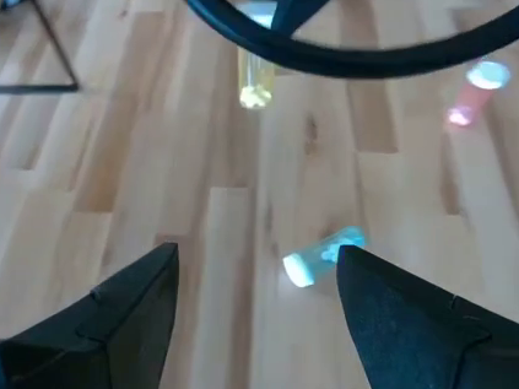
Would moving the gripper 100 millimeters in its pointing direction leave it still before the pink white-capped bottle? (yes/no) yes
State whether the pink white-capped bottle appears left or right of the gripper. right
